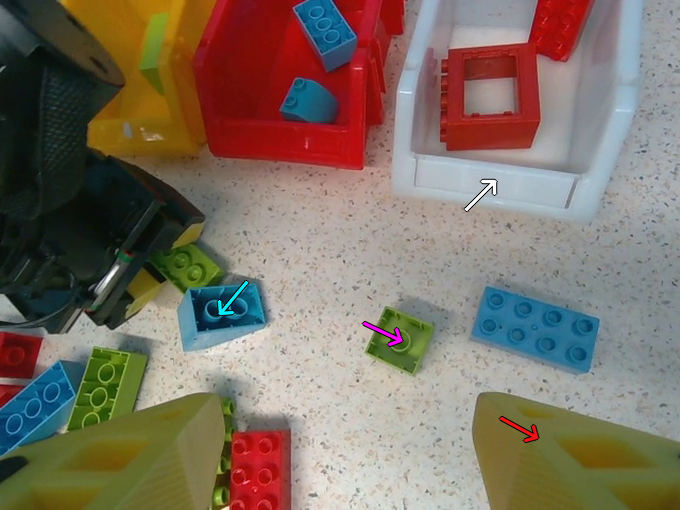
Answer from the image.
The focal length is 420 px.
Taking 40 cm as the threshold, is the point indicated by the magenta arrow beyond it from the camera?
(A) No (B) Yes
A
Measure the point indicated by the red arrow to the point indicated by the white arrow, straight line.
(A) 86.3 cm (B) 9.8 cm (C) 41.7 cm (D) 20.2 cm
D
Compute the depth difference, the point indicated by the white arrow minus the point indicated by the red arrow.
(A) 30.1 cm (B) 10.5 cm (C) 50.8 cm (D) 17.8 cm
D
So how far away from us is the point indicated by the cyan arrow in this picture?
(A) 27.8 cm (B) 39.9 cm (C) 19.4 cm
A
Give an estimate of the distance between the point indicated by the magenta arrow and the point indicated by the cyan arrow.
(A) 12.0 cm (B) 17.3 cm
A
